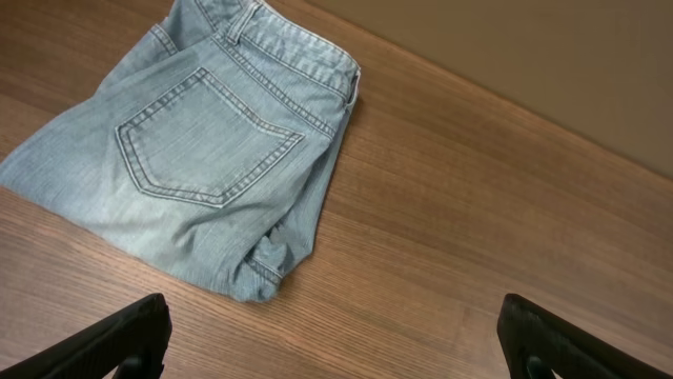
side-to-side offset of the back pocket at column 202, row 147 from fingertips
Tell me briefly.
Answer:
Something like 120 mm to the left.
What is the depth gap between the gripper fingertips and the back pocket at column 202, row 147, along the approach direction only? Tell me briefly.
Answer:
Still 219 mm.
